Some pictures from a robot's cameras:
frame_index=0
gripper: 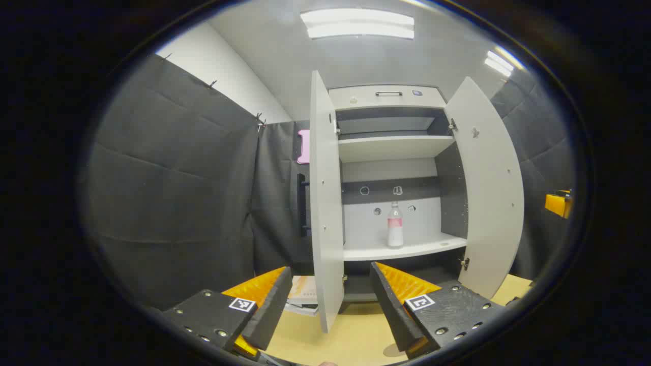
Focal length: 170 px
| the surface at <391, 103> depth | 56.6 cm |
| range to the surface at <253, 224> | 107.5 cm |
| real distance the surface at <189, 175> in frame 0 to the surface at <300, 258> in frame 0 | 92.5 cm |
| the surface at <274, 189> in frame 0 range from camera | 114.4 cm |
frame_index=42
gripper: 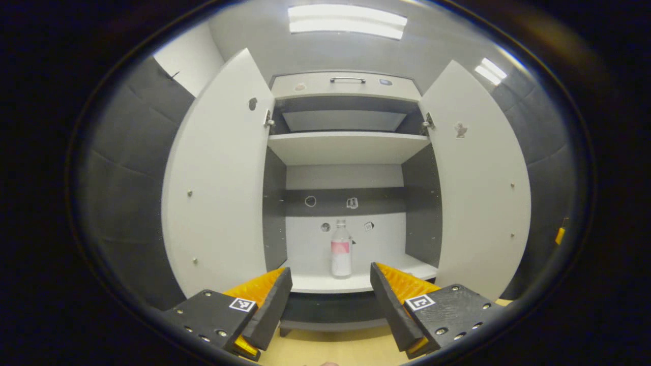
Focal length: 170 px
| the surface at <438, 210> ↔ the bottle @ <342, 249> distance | 32.1 cm |
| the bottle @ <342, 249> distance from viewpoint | 43.7 cm |
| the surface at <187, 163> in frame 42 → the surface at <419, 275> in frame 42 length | 59.8 cm |
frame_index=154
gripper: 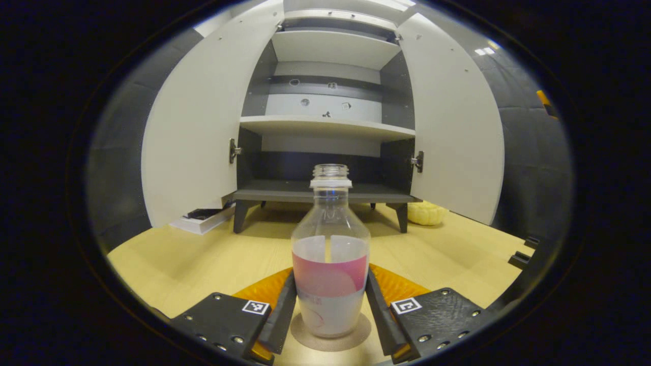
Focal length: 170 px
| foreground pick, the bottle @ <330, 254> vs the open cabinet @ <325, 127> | the bottle |
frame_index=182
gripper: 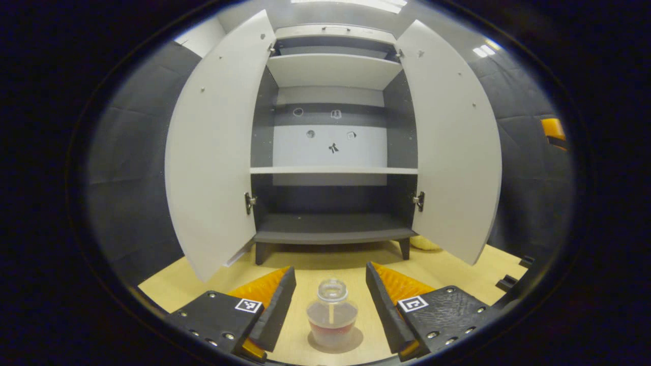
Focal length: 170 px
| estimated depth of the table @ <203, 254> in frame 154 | 26.9 cm |
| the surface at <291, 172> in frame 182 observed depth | 39.0 cm |
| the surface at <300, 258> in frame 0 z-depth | 101.0 cm |
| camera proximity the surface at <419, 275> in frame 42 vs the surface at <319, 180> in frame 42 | the surface at <419, 275> in frame 42 |
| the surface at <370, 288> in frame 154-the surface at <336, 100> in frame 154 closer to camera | the surface at <370, 288> in frame 154 |
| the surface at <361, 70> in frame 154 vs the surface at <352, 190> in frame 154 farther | the surface at <361, 70> in frame 154 |
